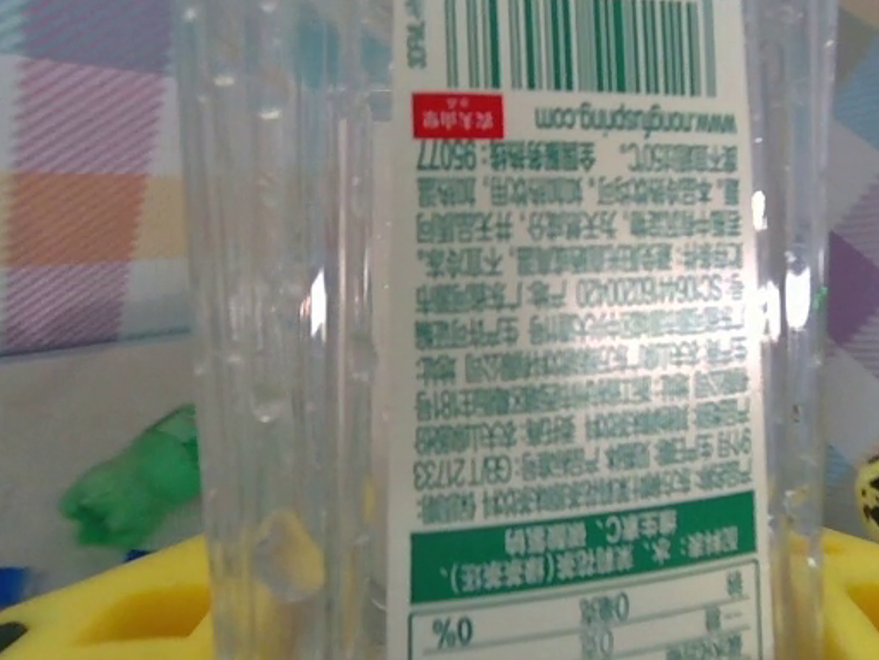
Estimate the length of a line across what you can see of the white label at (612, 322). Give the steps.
Physical size ≈ 3.7 cm
Edges: (385, 327), (757, 319)
Size in the image = √((757 - 385)² + (327 - 319)²) = 372 px
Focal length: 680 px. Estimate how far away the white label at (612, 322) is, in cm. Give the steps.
Depth = focal length × physical size / size in the image = 680 × 3.7 / 372 = 6.8 cm
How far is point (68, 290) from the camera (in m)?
0.557
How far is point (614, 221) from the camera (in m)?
0.065
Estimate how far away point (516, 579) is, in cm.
6.0
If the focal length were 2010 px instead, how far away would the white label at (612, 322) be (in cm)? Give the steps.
Depth = focal length × physical size / size in the image = 2010 × 3.7 / 372 = 20.0 cm
